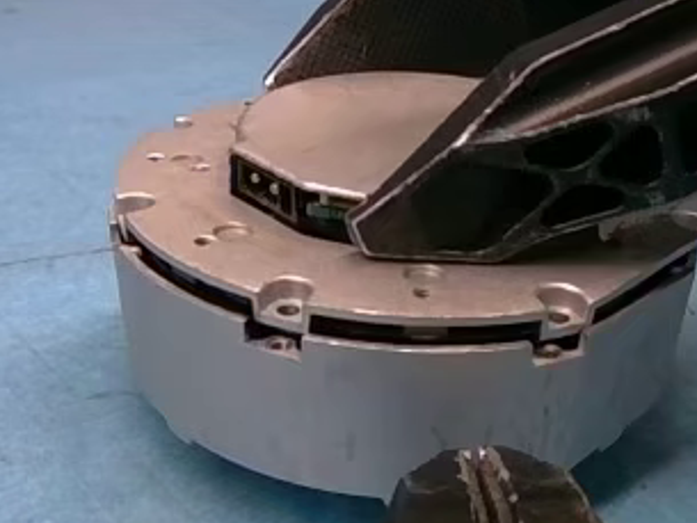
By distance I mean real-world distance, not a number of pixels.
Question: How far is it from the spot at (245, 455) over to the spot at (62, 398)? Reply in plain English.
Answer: Estimated: 4.5 cm.

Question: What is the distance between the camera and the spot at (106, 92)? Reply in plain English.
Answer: The camera is 31.8 cm from the spot at (106, 92).

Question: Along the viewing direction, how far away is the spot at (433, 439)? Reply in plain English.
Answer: That's 11.9 cm.

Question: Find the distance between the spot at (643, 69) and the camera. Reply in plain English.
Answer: 10.9 cm from the camera.

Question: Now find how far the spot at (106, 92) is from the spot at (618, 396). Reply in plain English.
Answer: It's about 23.7 cm.

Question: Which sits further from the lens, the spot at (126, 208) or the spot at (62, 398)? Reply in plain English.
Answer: the spot at (62, 398)

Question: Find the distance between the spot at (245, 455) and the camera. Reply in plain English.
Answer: Roughly 13.2 cm.

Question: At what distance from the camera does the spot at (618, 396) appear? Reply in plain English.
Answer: Approximately 12.9 cm.

